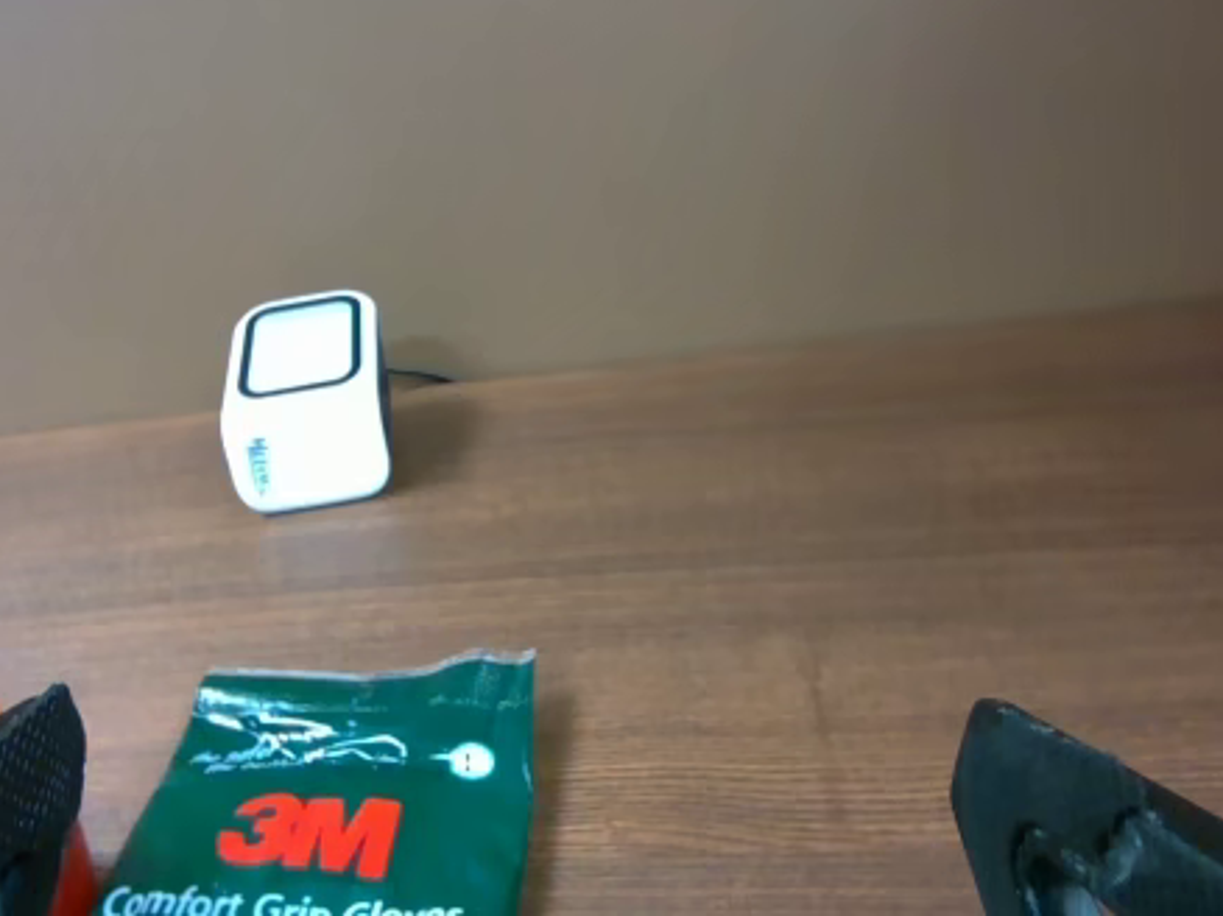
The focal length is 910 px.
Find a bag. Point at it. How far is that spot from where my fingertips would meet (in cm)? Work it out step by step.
Where the fingertips would meet: pixel (516, 743), depth ~ 9.5 cm
Bag: pixel (344, 794), depth ~ 30.6 cm
Forward = object depth - fingertip depth = 30.6 - 9.5 = 21.1 cm
Right of the fingertips ~ -5.9 cm
Down from the fingertips ~ 9.5 cm
Straight-line distance = sqrt(forward**2 + right**2 + down**2) = sqrt(21.1**2 + (-5.9)**2 + 9.5**2) = 23.9 cm
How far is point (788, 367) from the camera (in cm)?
57.7
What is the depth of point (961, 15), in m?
0.51
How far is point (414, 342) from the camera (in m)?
0.63
